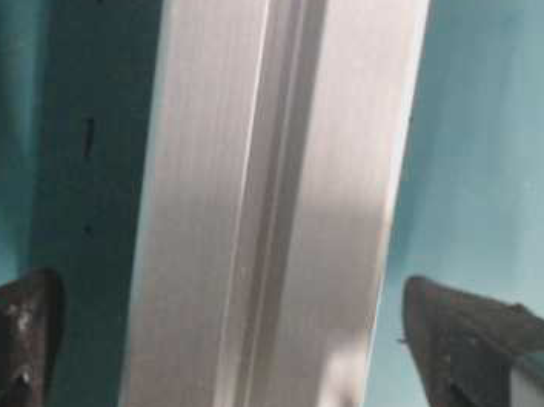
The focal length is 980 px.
- depth from camera for the surface at (40, 237)
a. 15.5 cm
b. 8.1 cm
- a
- Distance, the surface at (40, 237) to the surface at (100, 120)?
a. 7.6 cm
b. 2.1 cm
c. 5.0 cm
d. 3.2 cm
- b
- From the camera, how far is the surface at (446, 238)?
a. 16.1 cm
b. 24.1 cm
- a
- Find the depth of the surface at (36, 254).
a. 15.6 cm
b. 8.3 cm
- a
- Estimate how far from the lens the surface at (100, 120) is.
a. 31.1 cm
b. 63.2 cm
c. 15.3 cm
d. 7.5 cm
- c
- How far off is the surface at (56, 201) from whoever took this picture?
a. 7.9 cm
b. 15.4 cm
- b
- Estimate the real-world distance between the surface at (540, 215) and the surface at (36, 254).
a. 14.3 cm
b. 8.2 cm
- b
- Distance of the surface at (540, 215) from the lens?
a. 16.1 cm
b. 7.4 cm
c. 34.9 cm
- a
